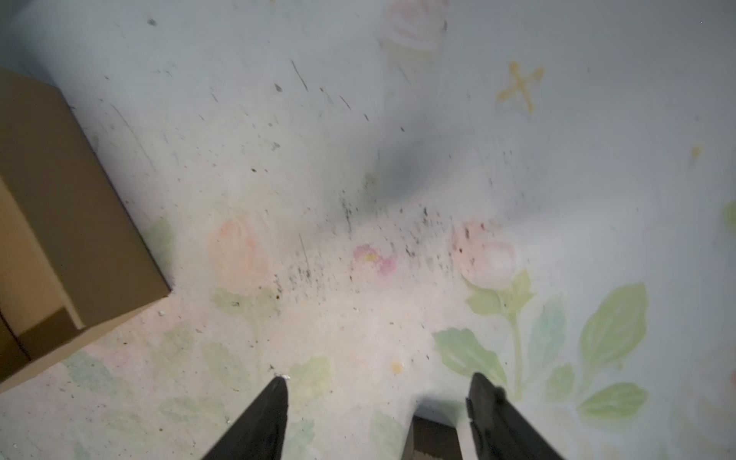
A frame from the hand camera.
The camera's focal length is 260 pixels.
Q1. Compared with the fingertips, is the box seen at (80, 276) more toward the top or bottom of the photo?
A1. top

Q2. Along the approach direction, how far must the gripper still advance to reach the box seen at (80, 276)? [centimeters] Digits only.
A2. 6.1

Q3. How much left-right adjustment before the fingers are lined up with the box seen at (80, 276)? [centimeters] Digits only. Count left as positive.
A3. 17.0

